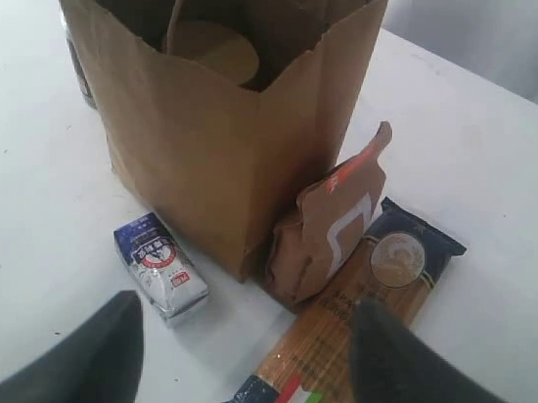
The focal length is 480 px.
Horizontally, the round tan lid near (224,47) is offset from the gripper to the left.
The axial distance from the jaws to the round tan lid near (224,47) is 0.378 m.
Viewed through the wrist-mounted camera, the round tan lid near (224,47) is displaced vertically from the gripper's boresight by 0.053 m up.
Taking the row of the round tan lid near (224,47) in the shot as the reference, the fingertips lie below it.
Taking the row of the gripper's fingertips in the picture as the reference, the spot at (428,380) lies below it.
